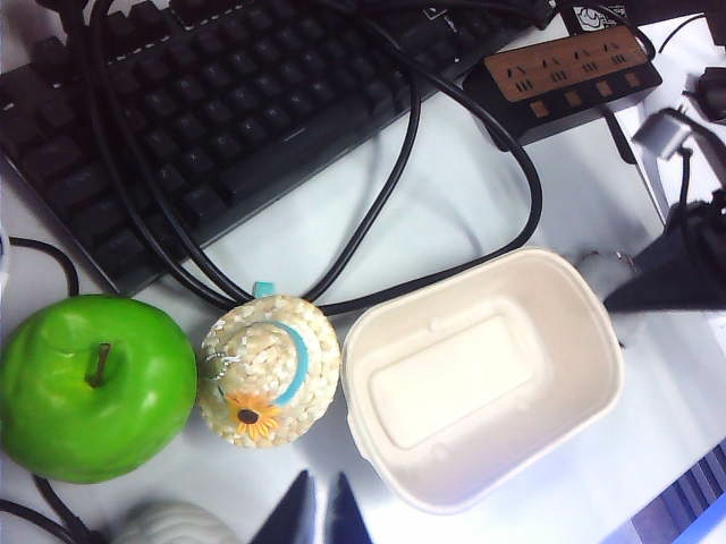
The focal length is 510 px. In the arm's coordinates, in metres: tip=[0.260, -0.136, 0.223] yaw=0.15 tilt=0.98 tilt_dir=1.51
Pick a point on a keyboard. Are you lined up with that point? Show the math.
Keyboard: at (226, 102)
Going straight down, the gripper lands at: (233, 500)
Gap right in the image ≈ -0.036 m
Gap up in the image ≈ 0.212 m
Image right, in the arm's axes = (cos(yaw), sin(yaw)) = (cos(0.15), sin(0.15)) = (0.989, 0.149)
Image up, in the arm's axes = (-sin(yaw), cos(yaw)) = (-0.149, 0.989)
Move = gap right × image right + gap up × image up = -0.036 × (0.989, 0.149) + 0.212 × (-0.149, 0.989) = (-0.067, 0.204) m
New position = tip + move = (0.260, -0.136) + (-0.067, 0.204) = (0.193, 0.068) m
Length of the move = √((-0.067)² + 0.204²) = 0.215 m
Lined up (within 0.02 m)? 0.215 ≥ 0.02, so no
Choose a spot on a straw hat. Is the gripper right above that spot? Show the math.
Straw hat: at (269, 368)
Going straight down, the gripper lands at: (233, 500)
Gap right in the image ≈ 0.003 m
Gap up in the image ≈ 0.053 m
Image right, in the arm's axes = (cos(yaw), sin(yaw)) = (cos(0.15), sin(0.15)) = (0.989, 0.149)
Image up, in the arm's axes = (-sin(yaw), cos(yaw)) = (-0.149, 0.989)
Move = gap right × image right + gap up × image up = 0.003 × (0.989, 0.149) + 0.053 × (-0.149, 0.989) = (-0.005, 0.053) m
New position = tip + move = (0.260, -0.136) + (-0.005, 0.053) = (0.255, -0.083) m
Length of the move = √((-0.005)² + 0.053²) = 0.053 m
Lined up (within 0.02 m)? 0.053 ≥ 0.02, so no
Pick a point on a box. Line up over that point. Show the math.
Box: at (454, 380)
Going straight down, the gripper lands at: (233, 500)
Gap right in the image ≈ 0.131 m
Gap up in the image ≈ 0.075 m
Image right, in the arm's axes = (cos(yaw), sin(yaw)) = (cos(0.15), sin(0.15)) = (0.989, 0.149)
Image up, in the arm's axes = (-sin(yaw), cos(yaw)) = (-0.149, 0.989)
Move = gap right × image right + gap up × image up = 0.131 × (0.989, 0.149) + 0.075 × (-0.149, 0.989) = (0.118, 0.094) m
New position = tip + move = (0.260, -0.136) + (0.118, 0.094) = (0.378, -0.042) m
Length of the move = √(0.118² + 0.094²) = 0.151 m
Lined up before moving (within 0.02 m)? 0.151 ≥ 0.02, so no
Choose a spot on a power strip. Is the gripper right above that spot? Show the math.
Power strip: at (568, 67)
Going straight down, the gripper lands at: (233, 500)
Gap right in the image ≈ 0.231 m
Gap up in the image ≈ 0.345 m
Image right, in the arm's axes = (cos(yaw), sin(yaw)) = (cos(0.15), sin(0.15)) = (0.989, 0.149)
Image up, in the arm's axes = (-sin(yaw), cos(yaw)) = (-0.149, 0.989)
Move = gap right × image right + gap up × image up = 0.231 × (0.989, 0.149) + 0.345 × (-0.149, 0.989) = (0.177, 0.376) m
New position = tip + move = (0.260, -0.136) + (0.177, 0.376) = (0.437, 0.240) m
Length of the move = √(0.177² + 0.376²) = 0.416 m
Lined up (within 0.02 m)? 0.416 ≥ 0.02, so no
